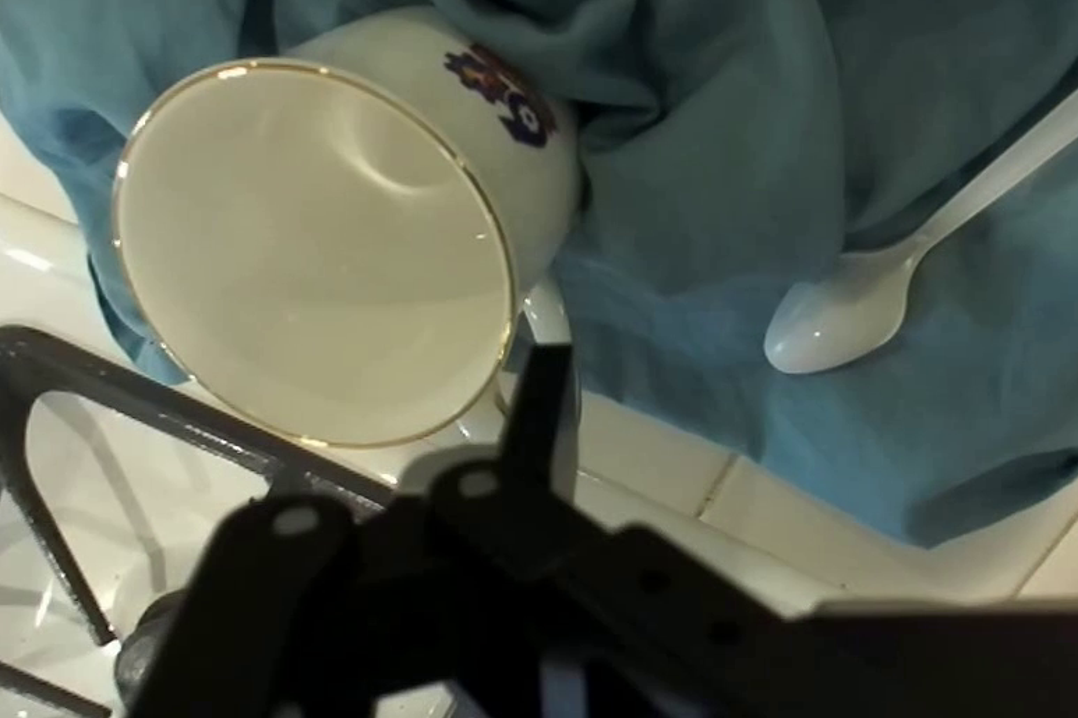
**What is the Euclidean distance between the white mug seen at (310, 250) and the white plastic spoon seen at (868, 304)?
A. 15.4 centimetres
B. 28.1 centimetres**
A. 15.4 centimetres

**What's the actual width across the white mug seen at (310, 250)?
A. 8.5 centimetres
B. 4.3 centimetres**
A. 8.5 centimetres

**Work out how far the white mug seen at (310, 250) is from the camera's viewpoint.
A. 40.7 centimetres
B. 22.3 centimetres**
B. 22.3 centimetres

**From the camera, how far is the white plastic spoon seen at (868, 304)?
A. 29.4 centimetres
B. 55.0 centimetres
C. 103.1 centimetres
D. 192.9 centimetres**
A. 29.4 centimetres

